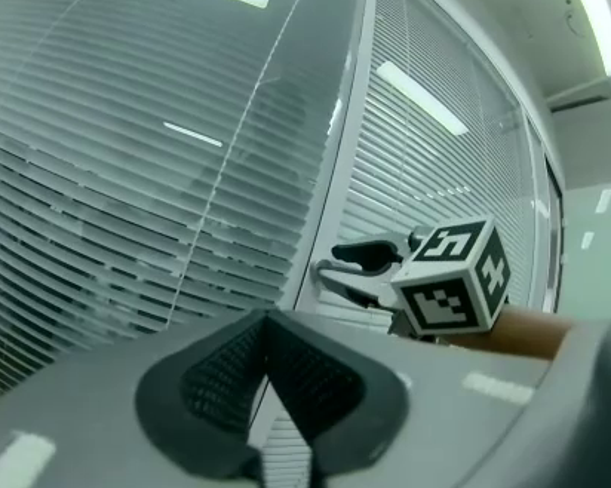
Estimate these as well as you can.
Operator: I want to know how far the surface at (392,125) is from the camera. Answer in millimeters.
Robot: Roughly 408 millimeters.
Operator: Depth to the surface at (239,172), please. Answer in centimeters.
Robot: Roughly 29 centimeters.
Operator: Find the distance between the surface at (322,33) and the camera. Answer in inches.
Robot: Roughly 13 inches.
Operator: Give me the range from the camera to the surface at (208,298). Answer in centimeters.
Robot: Roughly 28 centimeters.
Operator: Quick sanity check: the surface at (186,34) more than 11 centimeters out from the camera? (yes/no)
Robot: Yes.
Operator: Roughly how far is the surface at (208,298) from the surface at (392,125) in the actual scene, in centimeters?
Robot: Roughly 46 centimeters.
